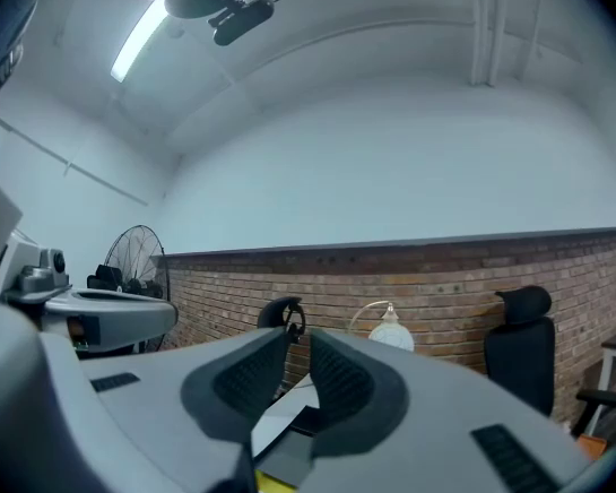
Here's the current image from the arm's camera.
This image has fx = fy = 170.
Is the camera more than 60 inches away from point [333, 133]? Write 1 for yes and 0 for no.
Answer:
0
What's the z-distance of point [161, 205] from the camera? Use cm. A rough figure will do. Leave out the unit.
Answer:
203
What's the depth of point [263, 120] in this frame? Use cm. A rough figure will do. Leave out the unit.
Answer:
156
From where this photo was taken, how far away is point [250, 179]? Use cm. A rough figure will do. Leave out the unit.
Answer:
131
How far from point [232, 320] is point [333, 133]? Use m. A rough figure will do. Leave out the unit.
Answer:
1.57
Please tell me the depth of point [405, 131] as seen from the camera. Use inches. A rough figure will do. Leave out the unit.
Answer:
36
